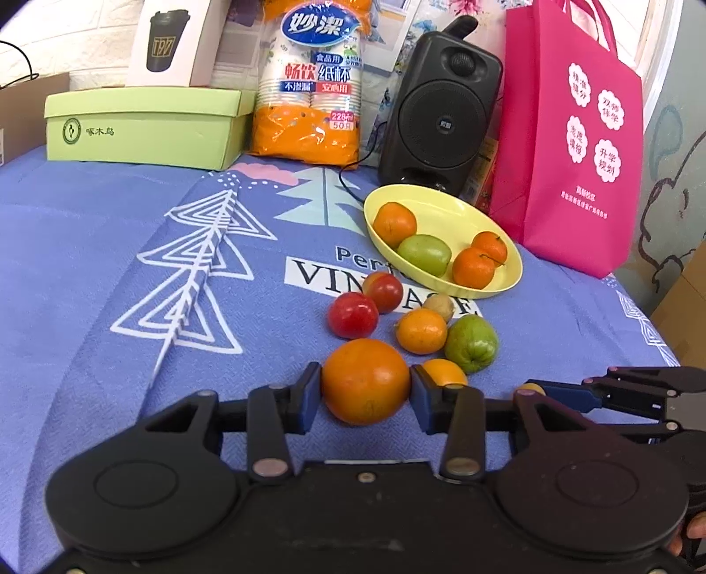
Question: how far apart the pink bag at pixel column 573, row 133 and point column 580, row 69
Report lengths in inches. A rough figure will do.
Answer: Somewhere around 5 inches.

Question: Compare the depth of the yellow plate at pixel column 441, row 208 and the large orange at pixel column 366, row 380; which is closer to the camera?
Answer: The large orange is closer to the camera.

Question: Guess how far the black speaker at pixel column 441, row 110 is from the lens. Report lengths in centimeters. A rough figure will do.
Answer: Close to 38 centimeters.

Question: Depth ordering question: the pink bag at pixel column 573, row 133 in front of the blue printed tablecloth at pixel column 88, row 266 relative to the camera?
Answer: no

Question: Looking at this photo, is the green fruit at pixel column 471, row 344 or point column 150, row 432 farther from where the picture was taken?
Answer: The green fruit at pixel column 471, row 344, by depth.

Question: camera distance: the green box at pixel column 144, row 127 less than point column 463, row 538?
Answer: no

